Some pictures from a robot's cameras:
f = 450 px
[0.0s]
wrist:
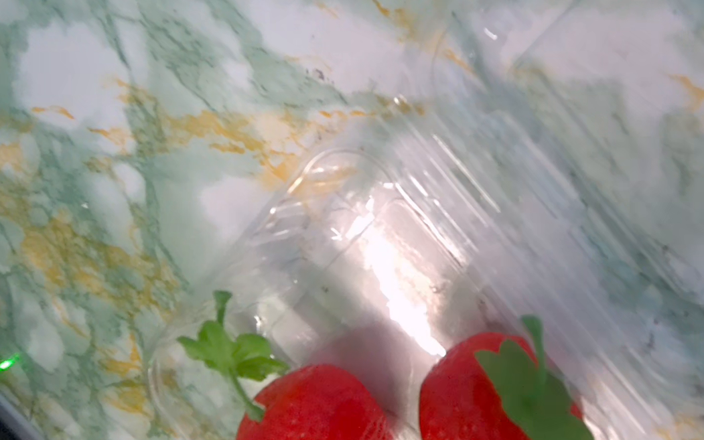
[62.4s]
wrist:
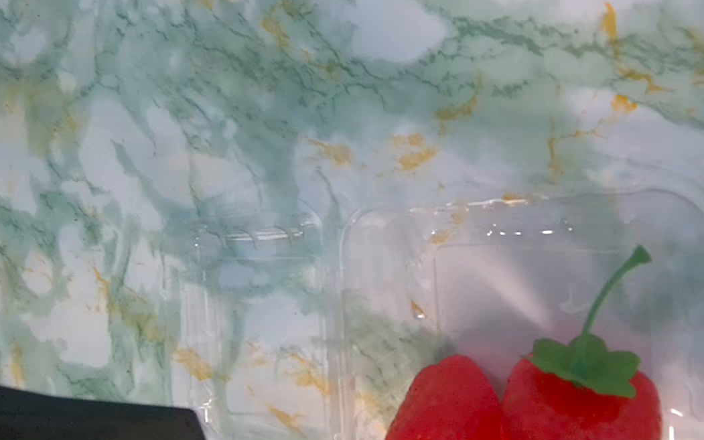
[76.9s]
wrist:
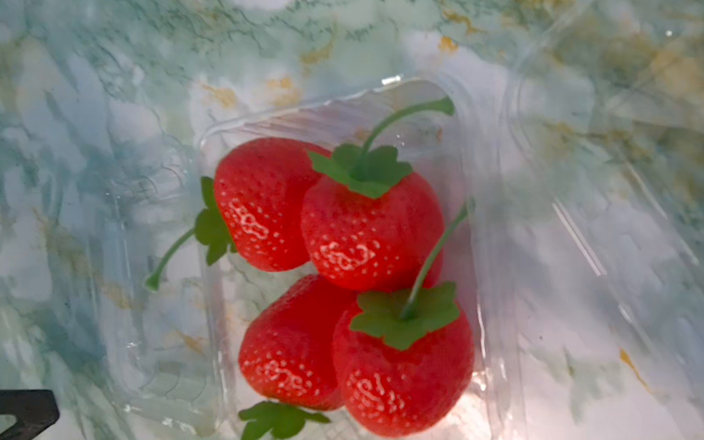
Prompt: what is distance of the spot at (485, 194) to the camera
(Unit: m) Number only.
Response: 0.130

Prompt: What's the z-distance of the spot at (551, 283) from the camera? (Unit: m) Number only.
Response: 0.120

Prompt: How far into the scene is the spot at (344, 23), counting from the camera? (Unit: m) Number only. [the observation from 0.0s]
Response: 0.126

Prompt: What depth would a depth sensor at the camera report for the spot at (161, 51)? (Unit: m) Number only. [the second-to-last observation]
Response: 0.226

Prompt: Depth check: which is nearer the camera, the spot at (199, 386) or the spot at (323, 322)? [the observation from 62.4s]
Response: spot at (323, 322)

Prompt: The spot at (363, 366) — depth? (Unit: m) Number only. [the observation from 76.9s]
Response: 0.112

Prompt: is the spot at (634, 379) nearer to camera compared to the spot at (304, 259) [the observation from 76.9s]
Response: yep

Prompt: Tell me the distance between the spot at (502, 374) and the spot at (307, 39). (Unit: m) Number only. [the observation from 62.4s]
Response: 0.133

